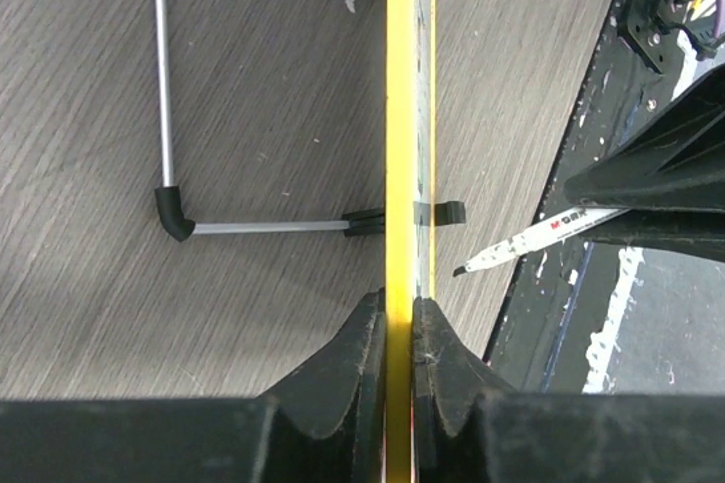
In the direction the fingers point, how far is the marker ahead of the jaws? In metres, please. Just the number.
0.072
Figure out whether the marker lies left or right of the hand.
right
